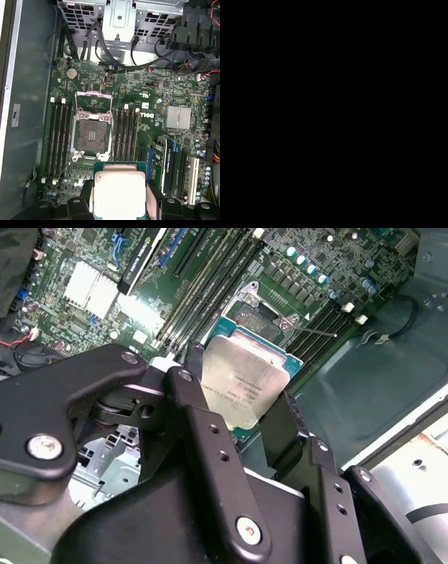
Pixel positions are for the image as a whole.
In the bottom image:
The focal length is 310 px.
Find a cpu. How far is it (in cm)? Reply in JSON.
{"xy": [245, 385], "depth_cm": 15.1}
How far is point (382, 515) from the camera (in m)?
0.101
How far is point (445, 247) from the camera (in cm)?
21.5
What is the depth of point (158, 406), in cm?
10.8
